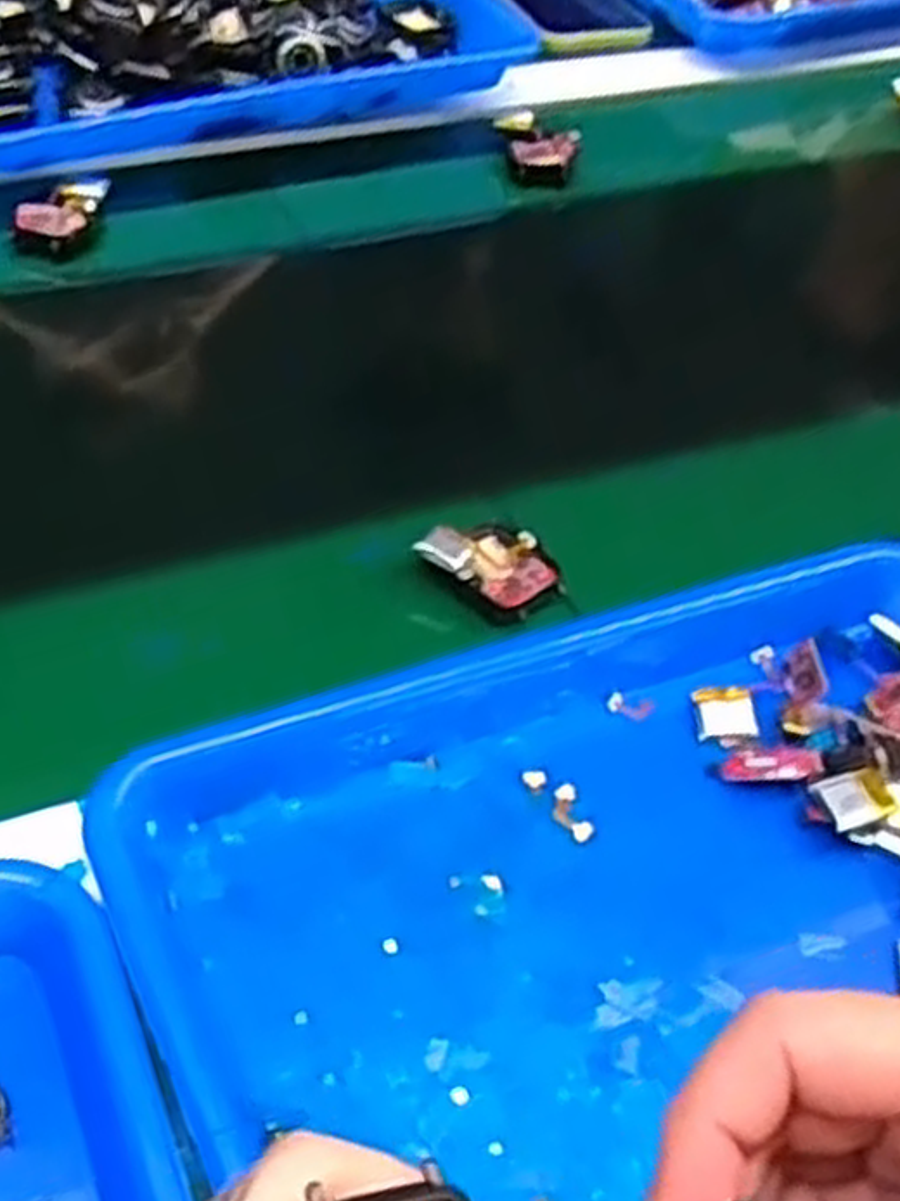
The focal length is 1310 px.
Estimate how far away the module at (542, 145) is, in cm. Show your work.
Edges: (496, 135), (579, 135)
Actual span ≈ 4.5 cm
Span in the image = 579 - 496 = 83 px
Depth = focal length · actual span / span in the image = 1310 · 4.5 / 83 = 71.0 cm
